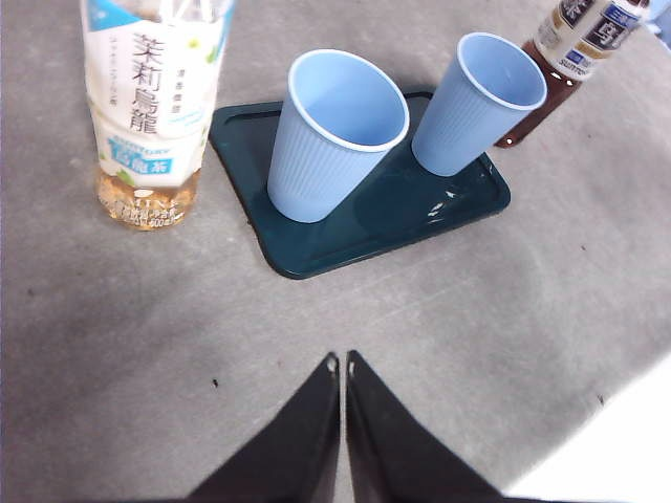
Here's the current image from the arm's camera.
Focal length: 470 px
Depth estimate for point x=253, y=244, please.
0.360 metres
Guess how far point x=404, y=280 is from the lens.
0.395 metres
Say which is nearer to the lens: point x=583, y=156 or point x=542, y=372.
Point x=542, y=372
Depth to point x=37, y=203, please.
0.316 metres
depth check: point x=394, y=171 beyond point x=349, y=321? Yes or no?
Yes
